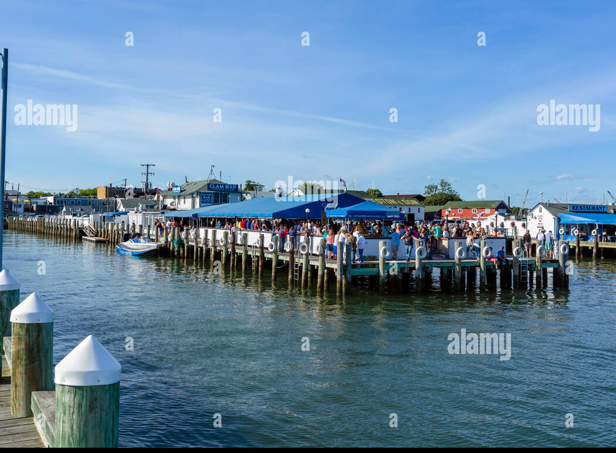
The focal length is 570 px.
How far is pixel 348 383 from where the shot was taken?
37.5 feet

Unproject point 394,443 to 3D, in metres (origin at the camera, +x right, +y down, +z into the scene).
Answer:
(1.31, 3.30, 8.67)

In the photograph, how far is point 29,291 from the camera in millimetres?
23264

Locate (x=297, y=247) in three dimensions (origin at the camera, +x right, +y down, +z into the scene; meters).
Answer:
(-0.48, 0.98, 26.72)

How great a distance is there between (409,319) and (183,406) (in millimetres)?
10010

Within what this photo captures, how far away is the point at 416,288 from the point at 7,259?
106 feet

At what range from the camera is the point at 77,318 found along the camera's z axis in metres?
18.1

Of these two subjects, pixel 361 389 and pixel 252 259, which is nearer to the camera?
pixel 361 389

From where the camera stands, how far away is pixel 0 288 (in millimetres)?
7838

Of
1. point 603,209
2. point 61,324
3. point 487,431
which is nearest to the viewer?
point 487,431

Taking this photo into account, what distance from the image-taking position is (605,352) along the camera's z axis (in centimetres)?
1453

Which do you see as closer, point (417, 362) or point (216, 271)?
point (417, 362)

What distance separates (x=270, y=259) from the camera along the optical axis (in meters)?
33.5

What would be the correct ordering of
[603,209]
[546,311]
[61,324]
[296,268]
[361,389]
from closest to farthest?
[361,389]
[61,324]
[546,311]
[296,268]
[603,209]

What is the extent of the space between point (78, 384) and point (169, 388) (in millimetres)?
7413

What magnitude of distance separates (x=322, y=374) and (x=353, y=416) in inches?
93.7

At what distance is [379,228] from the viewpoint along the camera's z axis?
1030 inches

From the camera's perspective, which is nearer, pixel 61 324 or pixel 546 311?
pixel 61 324

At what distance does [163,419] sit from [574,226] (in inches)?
2308

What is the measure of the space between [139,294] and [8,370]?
1663 cm

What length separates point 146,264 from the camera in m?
37.9

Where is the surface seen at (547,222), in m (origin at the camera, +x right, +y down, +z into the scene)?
(25.35, -0.40, 60.33)

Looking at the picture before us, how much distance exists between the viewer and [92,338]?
3.86 meters
